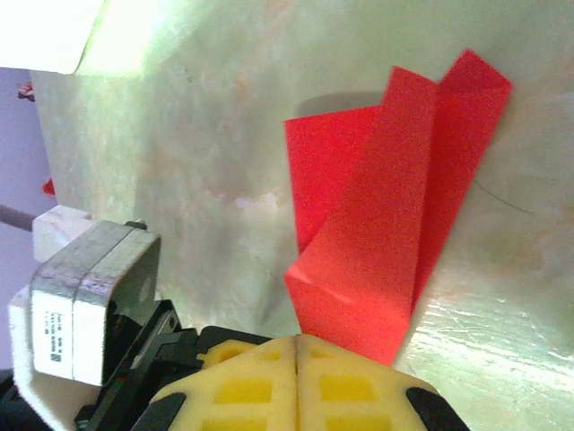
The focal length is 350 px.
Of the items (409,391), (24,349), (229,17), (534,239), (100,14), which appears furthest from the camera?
(100,14)

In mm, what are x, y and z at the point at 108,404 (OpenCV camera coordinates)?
(-71, 73, 134)

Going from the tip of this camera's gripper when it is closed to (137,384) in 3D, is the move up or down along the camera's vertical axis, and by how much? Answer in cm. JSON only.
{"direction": "down", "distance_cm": 3.1}

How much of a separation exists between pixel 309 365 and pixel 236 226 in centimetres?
13.0

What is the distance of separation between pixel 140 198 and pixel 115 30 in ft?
0.44

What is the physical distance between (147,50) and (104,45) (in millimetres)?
90

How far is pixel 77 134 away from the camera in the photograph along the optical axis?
408 mm

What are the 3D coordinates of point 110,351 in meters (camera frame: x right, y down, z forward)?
(-0.063, 0.048, 0.122)

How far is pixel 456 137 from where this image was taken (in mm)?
101

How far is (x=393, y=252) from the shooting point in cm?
11.7

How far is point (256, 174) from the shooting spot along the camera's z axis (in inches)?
6.86

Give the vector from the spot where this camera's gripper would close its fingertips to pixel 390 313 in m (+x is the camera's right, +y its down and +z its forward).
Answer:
(0.034, -0.002, 0.032)

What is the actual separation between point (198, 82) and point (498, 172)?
163 mm

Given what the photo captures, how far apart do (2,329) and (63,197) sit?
0.26 metres

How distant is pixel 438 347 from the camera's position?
4.66 inches

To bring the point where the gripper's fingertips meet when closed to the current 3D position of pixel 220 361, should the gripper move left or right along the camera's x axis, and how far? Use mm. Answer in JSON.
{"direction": "left", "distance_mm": 31}

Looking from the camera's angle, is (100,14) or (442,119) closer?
(442,119)

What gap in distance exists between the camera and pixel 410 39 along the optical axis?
4.21 inches

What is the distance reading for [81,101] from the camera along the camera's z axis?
1.229 feet

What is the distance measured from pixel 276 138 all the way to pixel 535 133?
100 mm

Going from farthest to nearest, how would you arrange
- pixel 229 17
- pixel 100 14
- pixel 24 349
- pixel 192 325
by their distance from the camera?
1. pixel 100 14
2. pixel 192 325
3. pixel 229 17
4. pixel 24 349

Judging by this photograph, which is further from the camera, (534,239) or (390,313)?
(390,313)

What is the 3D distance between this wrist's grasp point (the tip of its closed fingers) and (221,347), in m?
0.07

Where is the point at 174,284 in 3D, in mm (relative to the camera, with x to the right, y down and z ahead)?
(-91, 54, 274)

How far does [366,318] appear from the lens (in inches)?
5.09

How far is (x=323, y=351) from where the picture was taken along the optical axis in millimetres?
80

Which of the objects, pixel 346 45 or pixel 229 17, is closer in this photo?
pixel 346 45
